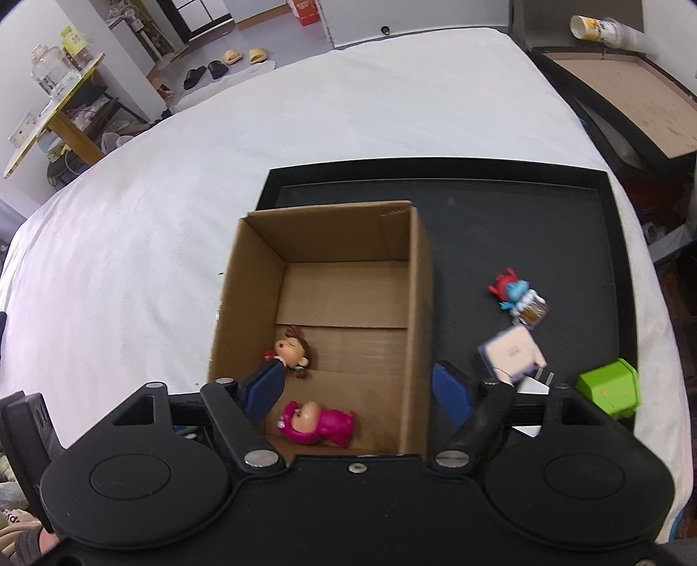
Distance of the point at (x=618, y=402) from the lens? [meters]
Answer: 0.192 meters
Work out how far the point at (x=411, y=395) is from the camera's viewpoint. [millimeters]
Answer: 190 millimeters
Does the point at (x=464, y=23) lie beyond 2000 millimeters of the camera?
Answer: nope
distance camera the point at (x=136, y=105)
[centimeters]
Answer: 128.6 centimeters
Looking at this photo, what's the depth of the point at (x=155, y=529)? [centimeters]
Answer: 3.2 centimeters
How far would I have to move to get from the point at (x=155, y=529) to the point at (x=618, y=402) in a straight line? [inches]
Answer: 11.8 inches
